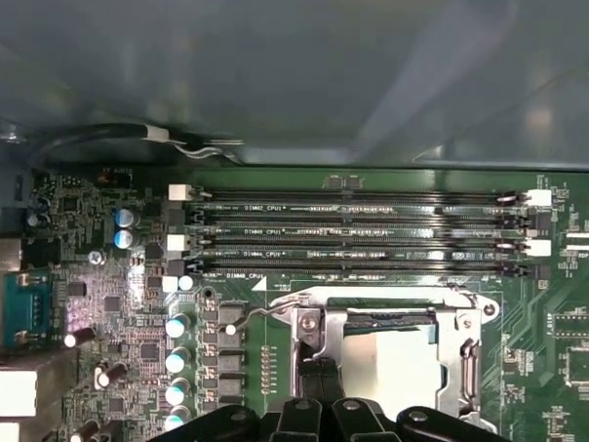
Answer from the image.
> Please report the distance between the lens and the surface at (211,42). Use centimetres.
7.0 centimetres.
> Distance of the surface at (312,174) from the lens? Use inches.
6.8 inches.
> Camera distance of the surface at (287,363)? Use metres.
0.171 metres.
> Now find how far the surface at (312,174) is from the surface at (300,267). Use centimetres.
4.2 centimetres.
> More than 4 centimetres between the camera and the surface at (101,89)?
Yes.
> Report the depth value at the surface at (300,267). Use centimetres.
17.2 centimetres.
